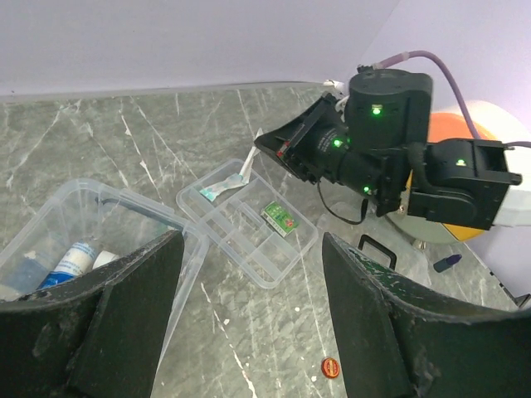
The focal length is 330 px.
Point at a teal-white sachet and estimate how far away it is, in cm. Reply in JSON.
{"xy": [224, 186], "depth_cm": 56.8}
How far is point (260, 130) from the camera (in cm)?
69.1
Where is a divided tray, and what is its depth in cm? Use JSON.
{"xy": [249, 240], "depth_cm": 52.6}
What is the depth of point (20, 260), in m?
0.336
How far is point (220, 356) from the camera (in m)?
0.410
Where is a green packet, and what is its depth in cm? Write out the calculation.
Position in the image: (280, 219)
Endpoints: (266, 206), (291, 231)
Size in the image = √((291 − 266)² + (231 − 206)²) = 35 px
Real size ≈ 6.3 cm
Depth = focal length × real size / size in the image = 330 × 6.3 / 35 = 59.4 cm
